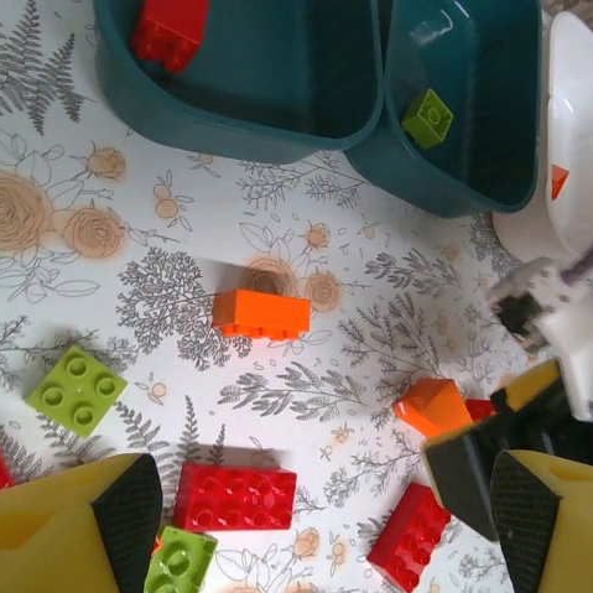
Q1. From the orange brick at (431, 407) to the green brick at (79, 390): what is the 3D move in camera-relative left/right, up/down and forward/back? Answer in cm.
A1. 19.0 to the left / 3.3 up / 11.2 back

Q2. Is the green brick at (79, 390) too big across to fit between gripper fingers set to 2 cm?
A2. Yes.

